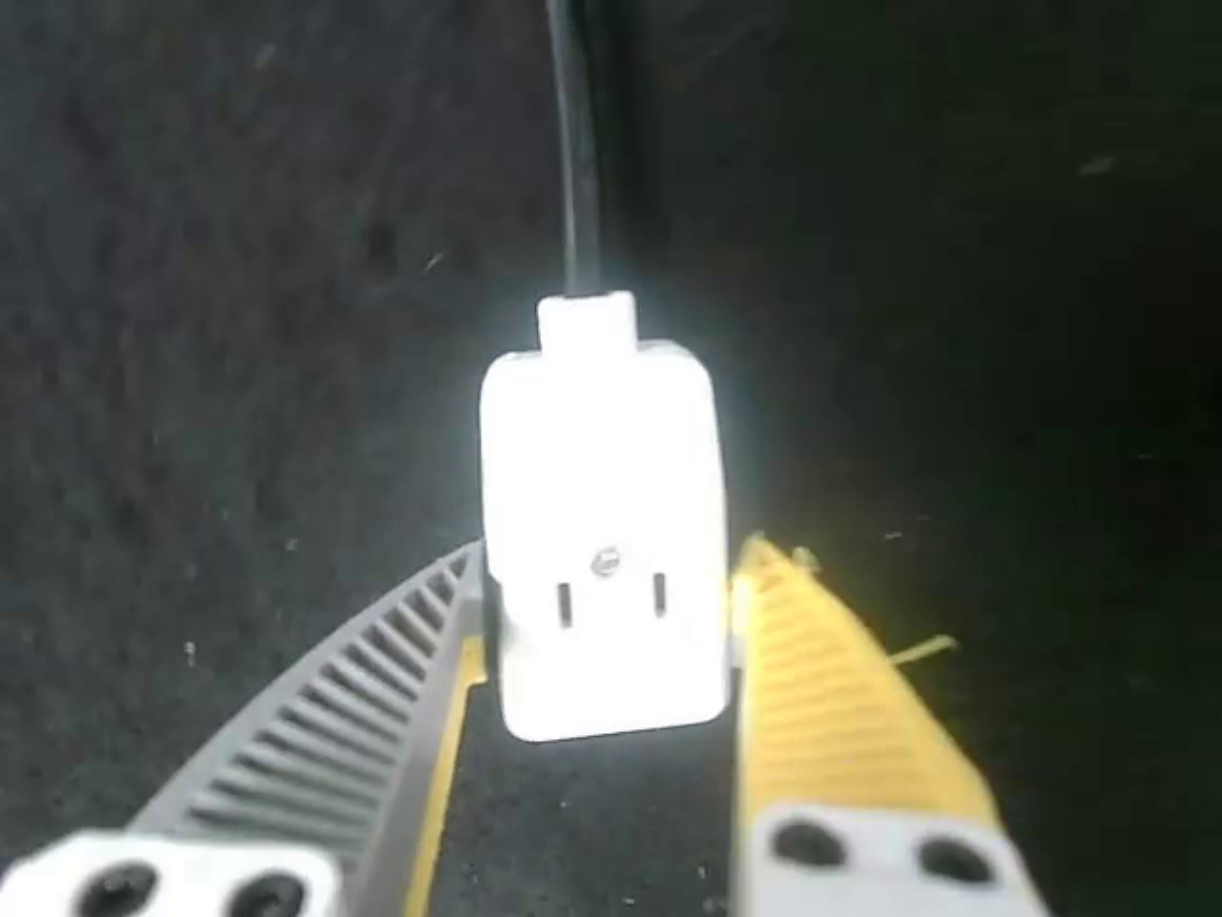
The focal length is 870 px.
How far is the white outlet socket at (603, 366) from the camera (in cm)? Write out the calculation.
True span ≈ 2.7 cm
Edges: (486, 376), (697, 359)
Span in the image = sqrt((697 - 486)^2 + (376 - 359)^2) = 212 px
Depth = focal length * true span / span in the image = 870 * 2.7 / 212 = 11.1 cm
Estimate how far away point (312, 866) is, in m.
0.070
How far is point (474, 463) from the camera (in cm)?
12.8
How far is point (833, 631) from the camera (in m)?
0.105
